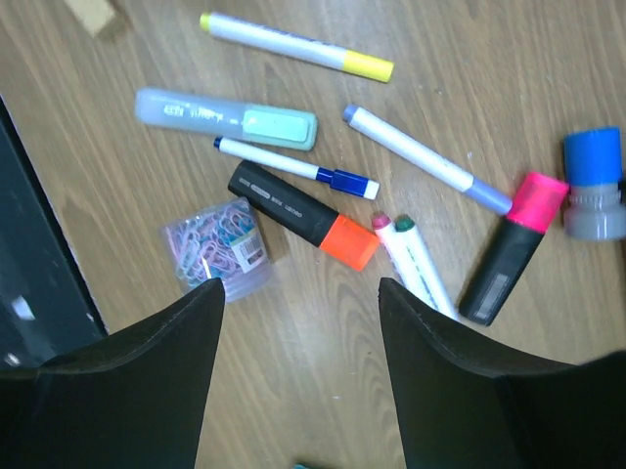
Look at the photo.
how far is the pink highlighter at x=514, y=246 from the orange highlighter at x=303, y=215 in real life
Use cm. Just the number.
13.7

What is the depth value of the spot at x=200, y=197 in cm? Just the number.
26.9

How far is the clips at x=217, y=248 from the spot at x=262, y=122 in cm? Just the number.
8.2

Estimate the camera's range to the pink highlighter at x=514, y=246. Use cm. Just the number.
24.4

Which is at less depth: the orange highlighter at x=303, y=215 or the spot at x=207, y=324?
spot at x=207, y=324

